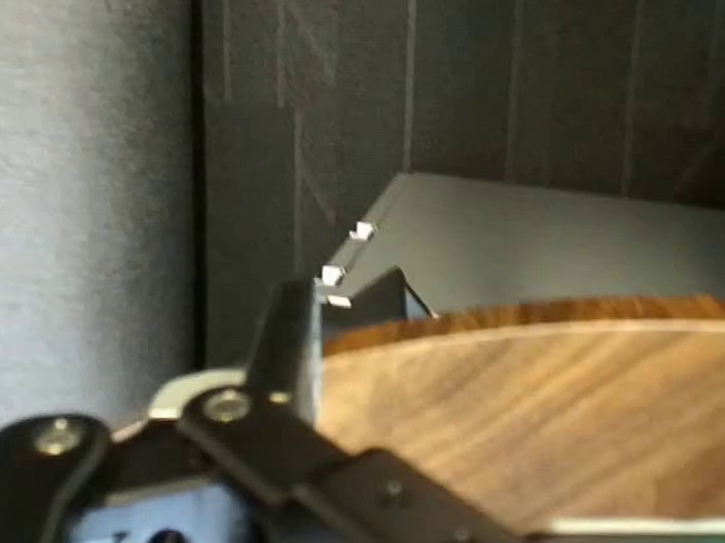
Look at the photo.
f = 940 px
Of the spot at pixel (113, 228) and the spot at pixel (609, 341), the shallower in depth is the spot at pixel (609, 341).
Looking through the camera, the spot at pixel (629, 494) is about 11.4 inches away.
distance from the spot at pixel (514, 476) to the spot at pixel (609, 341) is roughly 2.1 inches
